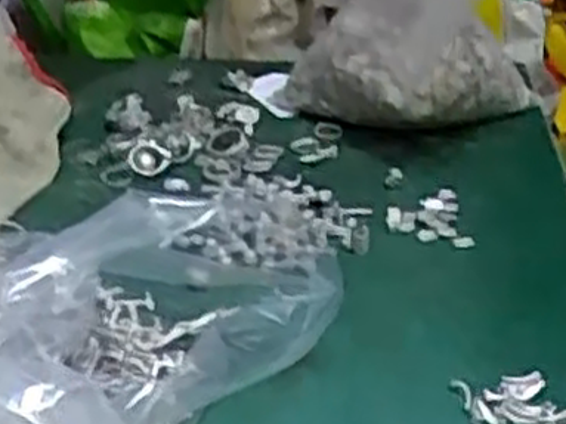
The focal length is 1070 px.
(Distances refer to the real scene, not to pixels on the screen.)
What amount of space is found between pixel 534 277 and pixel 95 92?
39.9 centimetres

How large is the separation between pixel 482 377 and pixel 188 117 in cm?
35.6

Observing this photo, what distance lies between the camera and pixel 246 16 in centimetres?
165.0

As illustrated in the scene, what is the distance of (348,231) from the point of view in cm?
66.7

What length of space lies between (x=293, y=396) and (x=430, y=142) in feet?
0.963

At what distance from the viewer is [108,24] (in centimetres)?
171.0

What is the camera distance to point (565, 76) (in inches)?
75.72

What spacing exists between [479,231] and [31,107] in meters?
0.314

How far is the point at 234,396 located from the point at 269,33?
121.4cm

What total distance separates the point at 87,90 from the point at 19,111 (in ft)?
0.418

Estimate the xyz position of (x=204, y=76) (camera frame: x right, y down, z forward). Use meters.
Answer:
(-0.061, -0.110, 0.883)

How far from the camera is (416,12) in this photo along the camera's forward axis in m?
0.768

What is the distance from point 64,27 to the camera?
175.3 centimetres

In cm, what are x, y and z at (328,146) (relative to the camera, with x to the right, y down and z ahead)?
(3.3, -4.7, 76.9)

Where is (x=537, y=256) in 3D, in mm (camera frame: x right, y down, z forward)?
(156, 27, 645)

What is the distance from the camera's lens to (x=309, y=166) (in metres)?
0.742

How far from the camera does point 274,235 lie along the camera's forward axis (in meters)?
0.651

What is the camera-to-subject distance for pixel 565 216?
693mm
